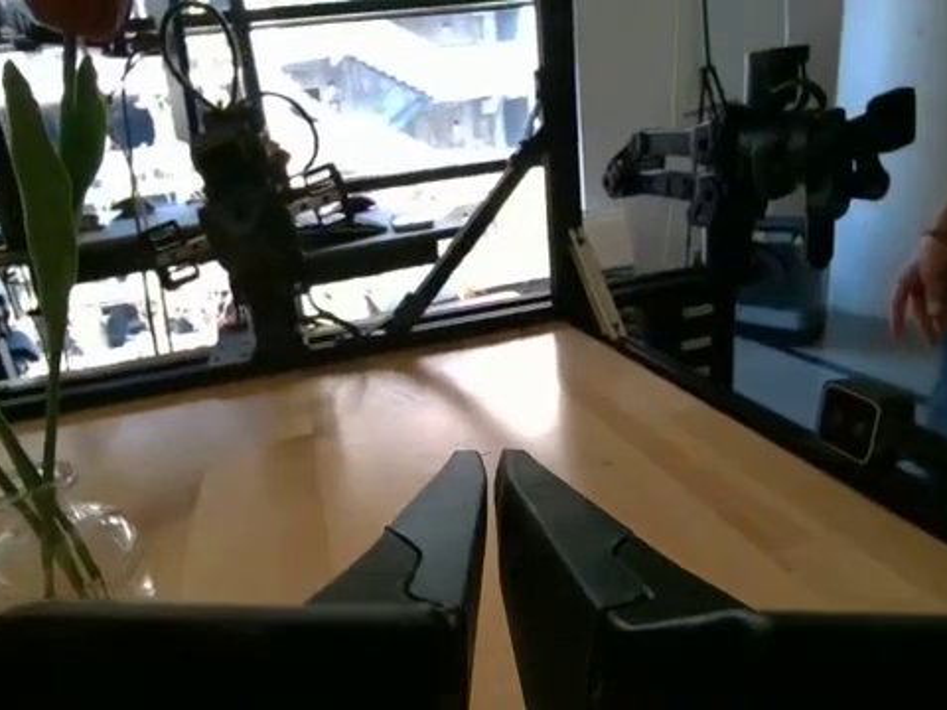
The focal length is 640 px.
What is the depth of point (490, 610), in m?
0.343
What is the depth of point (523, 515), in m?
0.082
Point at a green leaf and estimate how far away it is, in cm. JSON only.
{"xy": [83, 115], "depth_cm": 23.0}
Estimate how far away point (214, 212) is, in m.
0.559
